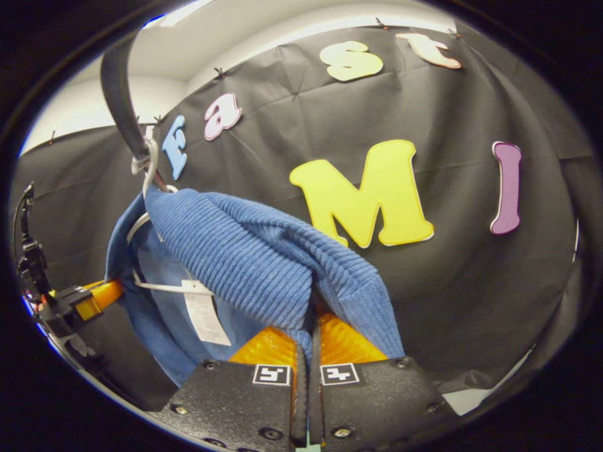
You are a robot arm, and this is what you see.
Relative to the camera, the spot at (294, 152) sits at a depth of 56.8 centimeters.
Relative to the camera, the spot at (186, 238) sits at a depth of 11.6 centimeters.
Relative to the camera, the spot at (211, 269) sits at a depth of 11.0 centimeters.
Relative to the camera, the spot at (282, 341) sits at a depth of 9.6 centimeters.
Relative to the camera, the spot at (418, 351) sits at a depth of 51.2 centimeters.
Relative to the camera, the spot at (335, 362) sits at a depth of 7.3 centimeters.
